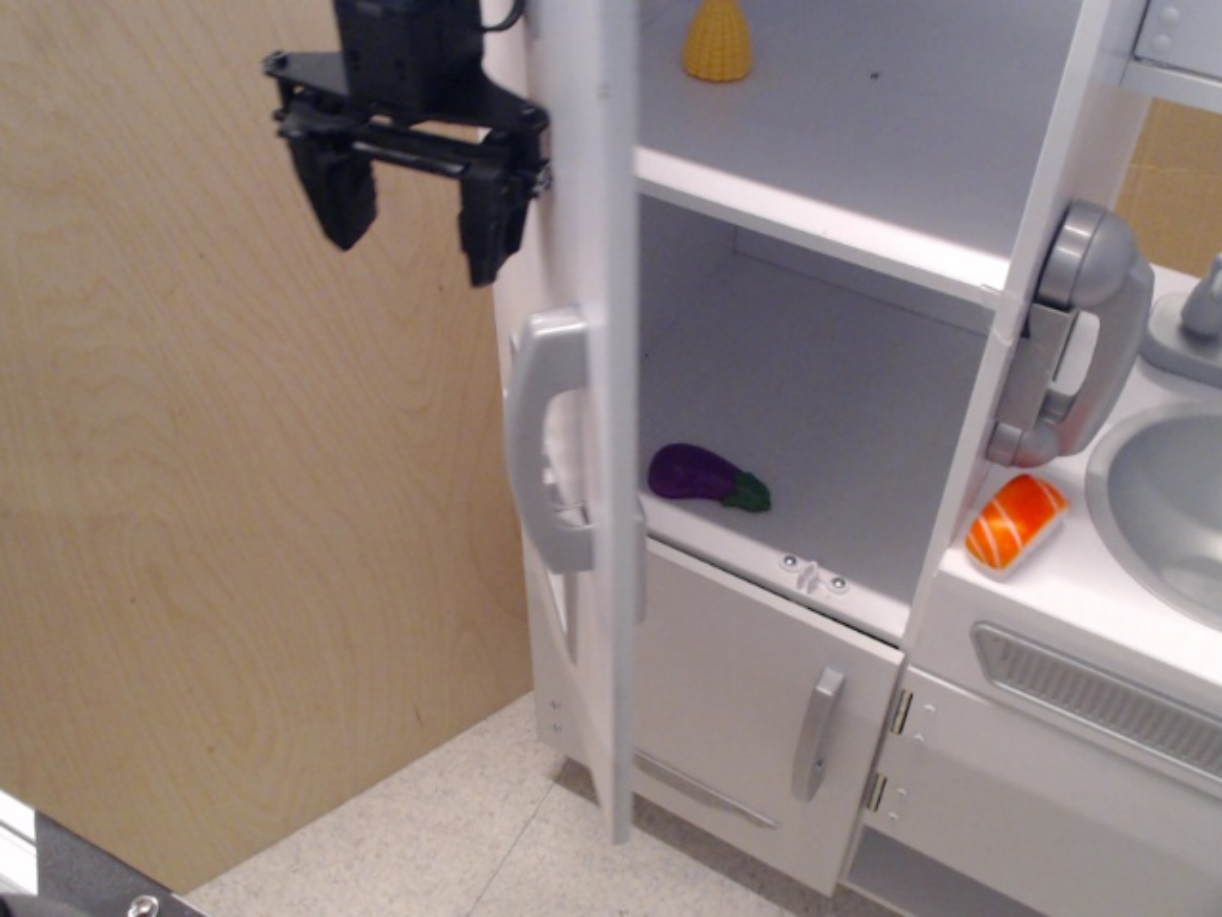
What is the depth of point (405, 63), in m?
0.362
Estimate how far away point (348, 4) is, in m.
0.354
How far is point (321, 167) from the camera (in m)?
0.402
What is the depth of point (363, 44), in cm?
36.3
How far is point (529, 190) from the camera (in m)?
0.386
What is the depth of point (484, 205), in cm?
38.6
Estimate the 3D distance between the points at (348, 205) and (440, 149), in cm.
5.1
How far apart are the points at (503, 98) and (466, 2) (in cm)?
3.3
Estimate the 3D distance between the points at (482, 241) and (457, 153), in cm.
3.0
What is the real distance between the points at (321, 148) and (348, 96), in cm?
2.5
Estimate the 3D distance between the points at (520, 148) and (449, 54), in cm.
3.8
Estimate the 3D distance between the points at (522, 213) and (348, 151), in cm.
6.4
